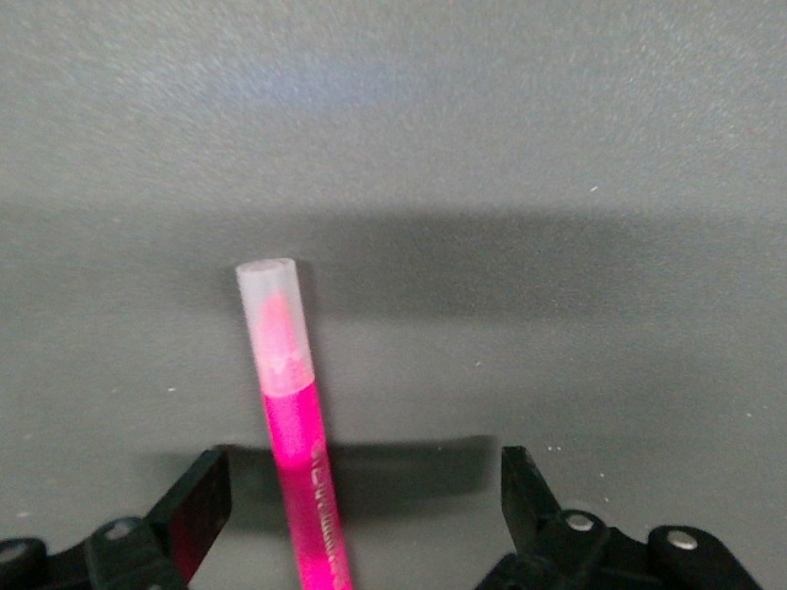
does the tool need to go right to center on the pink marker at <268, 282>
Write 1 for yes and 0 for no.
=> 0
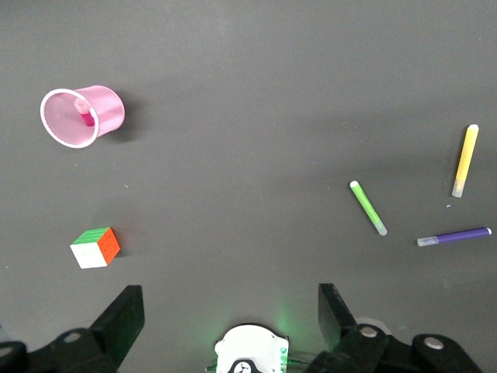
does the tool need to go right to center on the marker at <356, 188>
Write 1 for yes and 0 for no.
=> 1
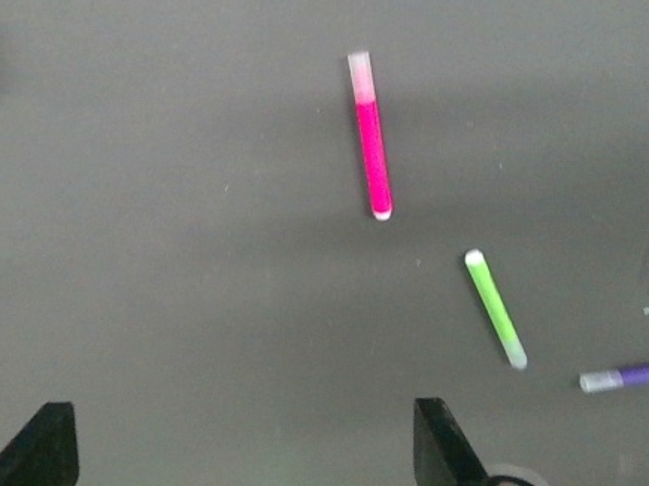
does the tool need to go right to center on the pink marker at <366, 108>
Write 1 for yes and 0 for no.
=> 1
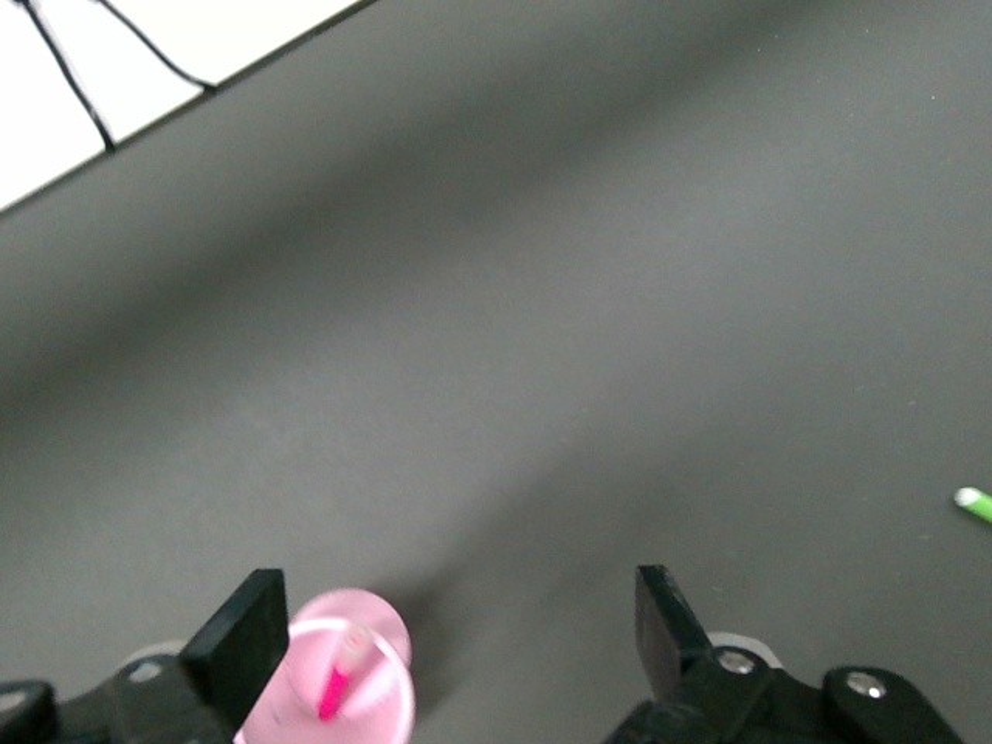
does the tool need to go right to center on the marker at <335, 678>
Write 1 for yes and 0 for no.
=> 0
